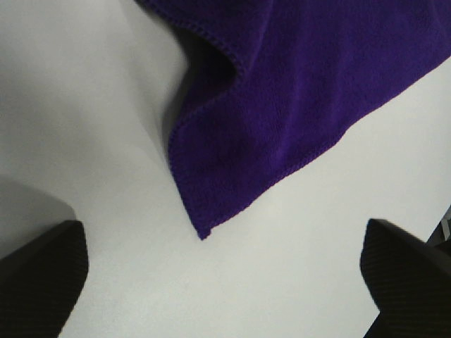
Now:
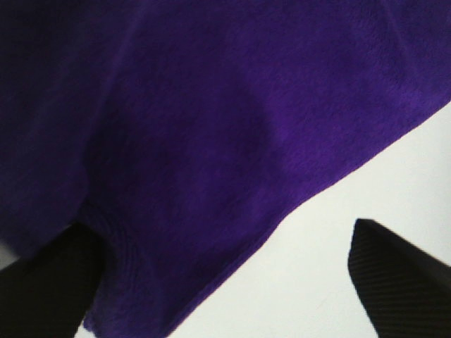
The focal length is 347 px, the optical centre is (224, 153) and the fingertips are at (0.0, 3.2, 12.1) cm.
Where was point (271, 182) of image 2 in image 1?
[342, 95]
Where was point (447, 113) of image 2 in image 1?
out of view
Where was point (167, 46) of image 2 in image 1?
out of view
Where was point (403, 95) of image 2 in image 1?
[428, 37]
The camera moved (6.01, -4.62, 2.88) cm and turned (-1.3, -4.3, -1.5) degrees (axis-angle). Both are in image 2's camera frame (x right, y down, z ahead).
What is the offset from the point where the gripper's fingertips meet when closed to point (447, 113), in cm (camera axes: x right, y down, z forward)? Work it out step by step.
Same point in image 1: out of view, so can't triangulate
Estimated depth ~ 24.5 cm
Right of the camera = (x - centre x) * depth / focal length = (447 - 224) * 24.5 / 347 = 15.7 cm
Down from the camera = (y - centre y) * depth / focal length = (113 - 153) * 24.5 / 347 = -2.8 cm
Offset = (right, down, depth) - fingertips = (15.7, -2.8, 24.5) - (0.0, 3.2, 12.1) = (15.7, -6.0, 12.4) cm
Between the fingers? no
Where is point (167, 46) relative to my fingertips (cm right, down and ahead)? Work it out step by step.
Same point in image 1: out of view, so can't triangulate
Estimated depth ~ 11.9 cm
Right of the camera = (x - centre x) * depth / focal length = (167 - 224) * 11.9 / 347 = -2.0 cm
Down from the camera = (y - centre y) * depth / focal length = (46 - 153) * 11.9 / 347 = -3.7 cm
Offset = (right, down, depth) - fingertips = (-2.0, -3.7, 11.9) - (0.0, 3.2, 12.1) = (-2.0, -6.9, -0.2) cm
Between the fingers? no
